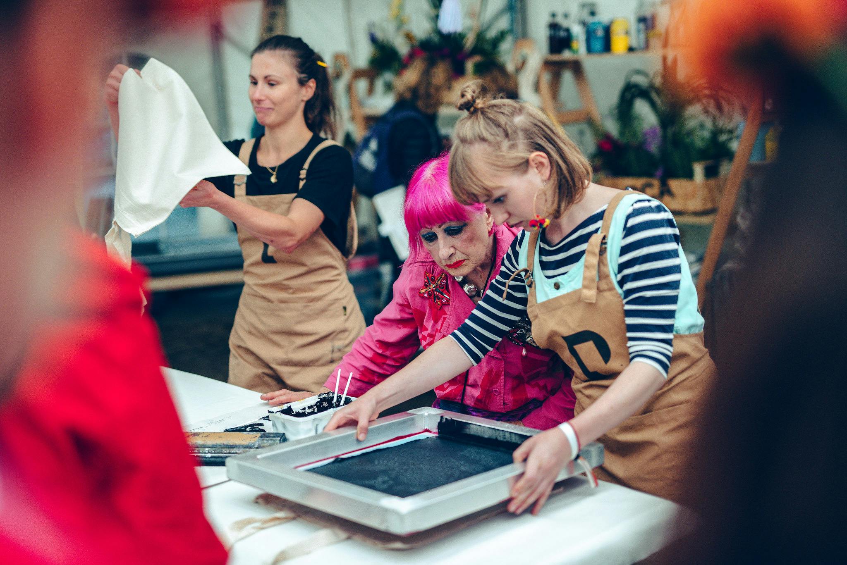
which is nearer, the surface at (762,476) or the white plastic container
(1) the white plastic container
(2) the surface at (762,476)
2
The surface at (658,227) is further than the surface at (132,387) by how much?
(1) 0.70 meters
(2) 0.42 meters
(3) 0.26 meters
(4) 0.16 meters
1
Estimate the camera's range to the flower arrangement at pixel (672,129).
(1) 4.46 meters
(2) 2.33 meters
1
